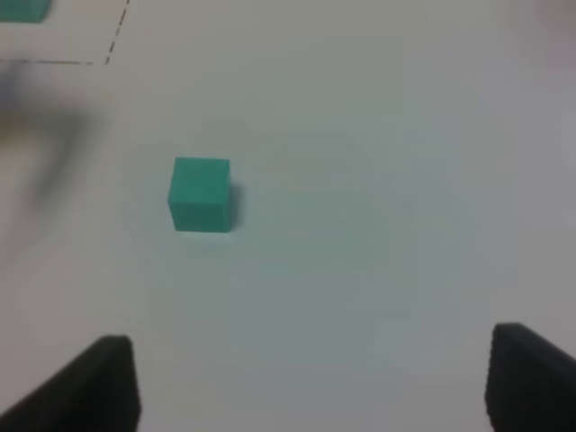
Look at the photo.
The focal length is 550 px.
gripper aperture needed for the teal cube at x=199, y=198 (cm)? 4.1 centimetres.
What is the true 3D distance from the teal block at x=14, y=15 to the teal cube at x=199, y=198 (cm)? 30.7 centimetres.
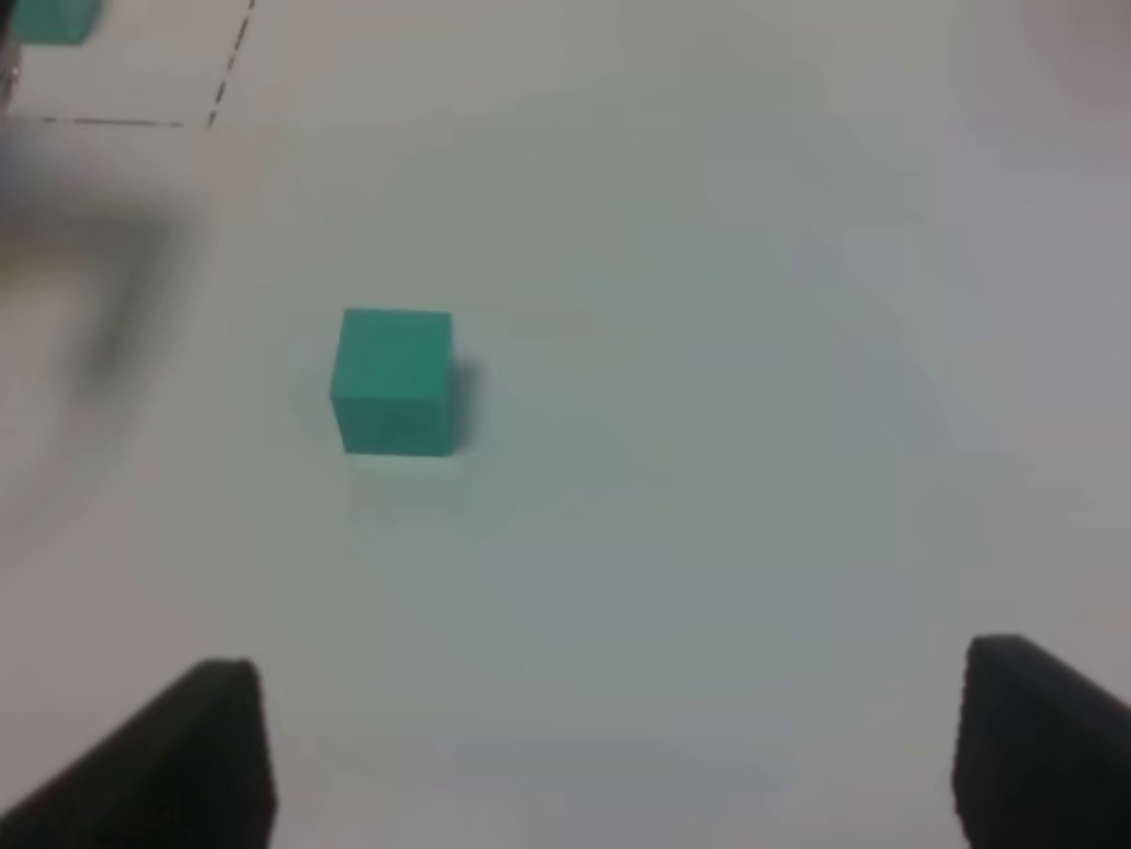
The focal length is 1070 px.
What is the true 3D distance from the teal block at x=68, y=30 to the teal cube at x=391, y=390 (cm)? 29.4 centimetres.
